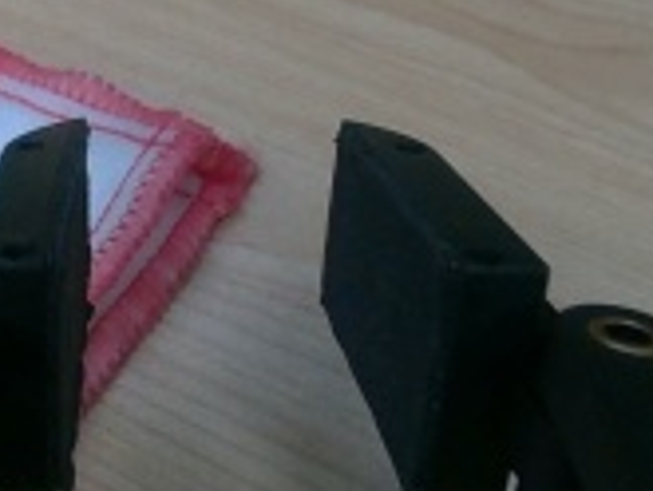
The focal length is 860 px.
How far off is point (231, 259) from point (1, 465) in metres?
0.079

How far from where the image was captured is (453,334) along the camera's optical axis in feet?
0.241

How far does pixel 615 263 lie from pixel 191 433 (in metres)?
0.078

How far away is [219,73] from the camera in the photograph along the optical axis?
17.2cm

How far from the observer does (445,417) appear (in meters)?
0.077

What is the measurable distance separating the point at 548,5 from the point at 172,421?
4.57 inches

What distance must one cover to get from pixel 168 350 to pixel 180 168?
3.3 centimetres

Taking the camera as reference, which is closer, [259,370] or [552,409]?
[552,409]

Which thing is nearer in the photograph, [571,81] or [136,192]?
[136,192]

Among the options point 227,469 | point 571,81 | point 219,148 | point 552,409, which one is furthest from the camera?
point 571,81

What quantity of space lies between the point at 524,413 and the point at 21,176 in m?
0.052

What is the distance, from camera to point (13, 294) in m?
0.074

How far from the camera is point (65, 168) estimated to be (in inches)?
3.52

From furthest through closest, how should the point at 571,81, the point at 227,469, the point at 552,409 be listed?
the point at 571,81 → the point at 227,469 → the point at 552,409

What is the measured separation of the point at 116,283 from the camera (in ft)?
0.485

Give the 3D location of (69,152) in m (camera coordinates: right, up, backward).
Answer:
(-0.028, 0.010, -0.093)

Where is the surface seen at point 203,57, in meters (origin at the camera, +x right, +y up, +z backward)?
(-0.025, 0.039, -0.174)

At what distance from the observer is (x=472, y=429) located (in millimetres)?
78

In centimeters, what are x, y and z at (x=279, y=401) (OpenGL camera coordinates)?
(-0.8, -2.5, -14.4)

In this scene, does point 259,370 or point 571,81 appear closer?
point 259,370

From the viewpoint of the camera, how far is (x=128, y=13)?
0.177 meters

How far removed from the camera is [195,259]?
153 millimetres

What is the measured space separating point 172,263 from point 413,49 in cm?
6.9
